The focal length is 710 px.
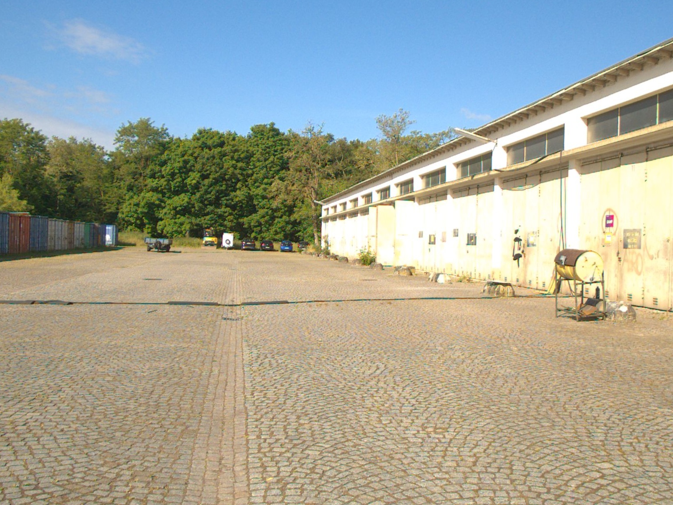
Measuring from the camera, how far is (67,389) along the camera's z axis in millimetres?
7183

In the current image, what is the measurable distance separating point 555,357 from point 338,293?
12012 mm

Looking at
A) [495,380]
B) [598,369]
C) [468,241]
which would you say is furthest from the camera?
[468,241]

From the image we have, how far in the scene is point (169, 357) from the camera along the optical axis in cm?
937

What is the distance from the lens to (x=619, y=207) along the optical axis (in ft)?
59.2

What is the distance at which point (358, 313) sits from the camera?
15.5 metres

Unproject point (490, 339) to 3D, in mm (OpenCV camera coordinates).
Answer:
(2436, 1315, 11235)

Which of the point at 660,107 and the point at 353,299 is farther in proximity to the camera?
the point at 353,299

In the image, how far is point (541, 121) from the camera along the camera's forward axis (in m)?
22.4

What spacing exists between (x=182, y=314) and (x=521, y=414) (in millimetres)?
9928

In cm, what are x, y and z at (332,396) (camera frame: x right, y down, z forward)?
(-5, 141, 729)

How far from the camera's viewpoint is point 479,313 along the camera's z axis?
602 inches

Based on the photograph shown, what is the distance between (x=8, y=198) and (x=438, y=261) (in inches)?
1841

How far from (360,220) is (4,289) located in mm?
37334

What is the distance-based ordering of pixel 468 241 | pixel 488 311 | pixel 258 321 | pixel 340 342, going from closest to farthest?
pixel 340 342 < pixel 258 321 < pixel 488 311 < pixel 468 241

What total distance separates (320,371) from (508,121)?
703 inches

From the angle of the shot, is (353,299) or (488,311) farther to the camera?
(353,299)

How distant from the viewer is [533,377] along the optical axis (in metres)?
8.14

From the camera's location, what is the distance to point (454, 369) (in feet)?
28.6

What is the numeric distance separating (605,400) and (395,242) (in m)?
31.4

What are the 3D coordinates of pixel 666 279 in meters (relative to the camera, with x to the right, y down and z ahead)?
(7.45, 0.59, 15.98)

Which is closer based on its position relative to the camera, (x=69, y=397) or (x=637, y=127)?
(x=69, y=397)

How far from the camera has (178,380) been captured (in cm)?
784
